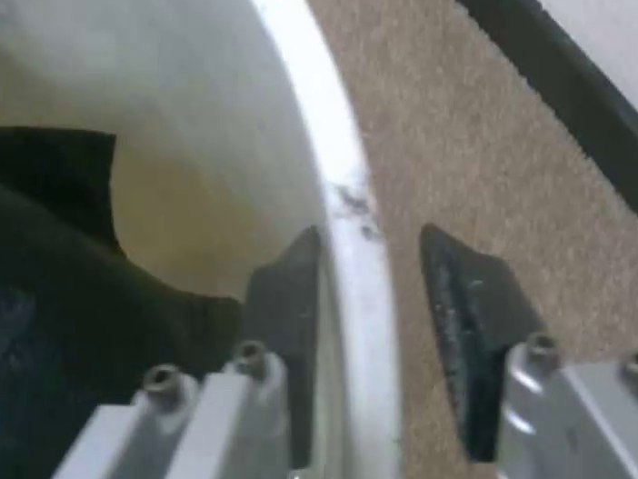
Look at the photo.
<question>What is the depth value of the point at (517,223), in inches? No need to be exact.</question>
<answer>15 inches</answer>
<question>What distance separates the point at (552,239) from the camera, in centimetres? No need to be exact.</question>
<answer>37 centimetres</answer>
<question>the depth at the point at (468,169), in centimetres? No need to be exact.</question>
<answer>39 centimetres</answer>
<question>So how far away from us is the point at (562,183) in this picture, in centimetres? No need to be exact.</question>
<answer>38 centimetres</answer>
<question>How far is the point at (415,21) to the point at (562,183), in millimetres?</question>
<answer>176 millimetres</answer>
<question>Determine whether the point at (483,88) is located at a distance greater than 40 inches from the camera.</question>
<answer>no</answer>
